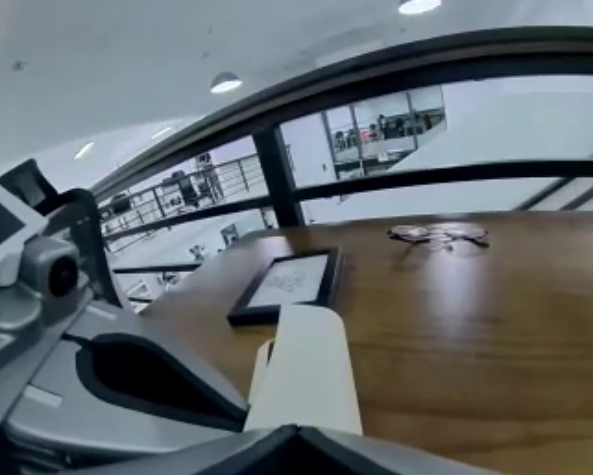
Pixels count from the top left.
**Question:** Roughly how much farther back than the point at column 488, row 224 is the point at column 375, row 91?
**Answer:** about 0.128m

